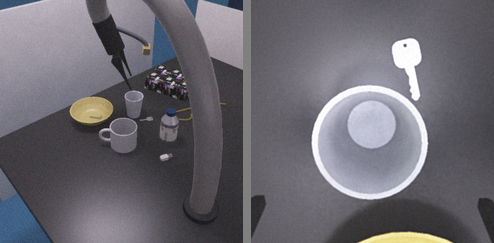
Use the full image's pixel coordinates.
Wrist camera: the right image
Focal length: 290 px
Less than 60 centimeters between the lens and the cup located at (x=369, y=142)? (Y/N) Y
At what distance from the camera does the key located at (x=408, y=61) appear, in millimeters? 244 millimeters
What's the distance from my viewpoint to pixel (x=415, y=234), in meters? 0.220 meters
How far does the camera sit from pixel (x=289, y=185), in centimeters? 26.2 centimeters
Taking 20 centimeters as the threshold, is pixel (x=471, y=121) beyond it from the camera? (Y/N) Y
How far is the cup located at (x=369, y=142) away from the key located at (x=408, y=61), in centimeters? 7.6 centimeters
